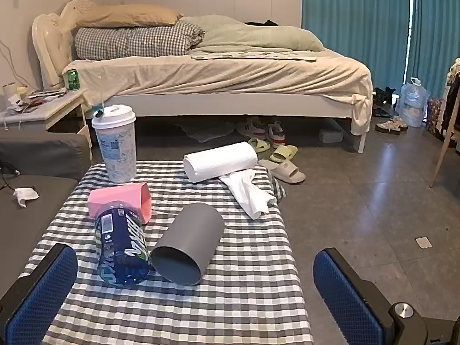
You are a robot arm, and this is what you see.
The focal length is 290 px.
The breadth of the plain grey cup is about 7 cm.
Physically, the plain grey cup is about 12 cm in length.
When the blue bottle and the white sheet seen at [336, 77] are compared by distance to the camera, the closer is the blue bottle.
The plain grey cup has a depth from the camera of 34 cm.
